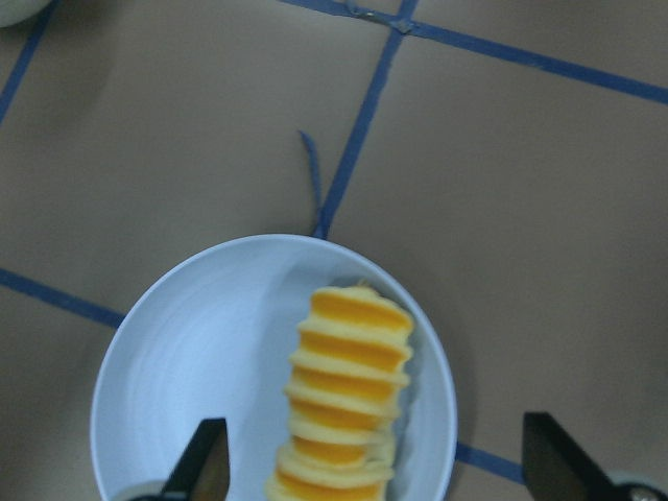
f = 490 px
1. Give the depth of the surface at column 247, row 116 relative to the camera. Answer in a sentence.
The image puts the surface at column 247, row 116 at a depth of 31.7 cm.
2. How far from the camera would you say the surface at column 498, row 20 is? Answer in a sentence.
The surface at column 498, row 20 appears at a camera distance of 30.9 cm.
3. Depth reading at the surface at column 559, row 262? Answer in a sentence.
The surface at column 559, row 262 sits 28.4 cm from the camera.
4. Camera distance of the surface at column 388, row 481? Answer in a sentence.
The camera is separated from the surface at column 388, row 481 by 27.6 cm.
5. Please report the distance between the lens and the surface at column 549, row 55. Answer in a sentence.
The range from the camera to the surface at column 549, row 55 is 30.3 cm.
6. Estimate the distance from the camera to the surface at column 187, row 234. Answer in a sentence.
In this image, the depth of the surface at column 187, row 234 is roughly 31.0 cm.
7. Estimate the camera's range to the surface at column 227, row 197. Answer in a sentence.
The range from the camera to the surface at column 227, row 197 is 31.1 cm.
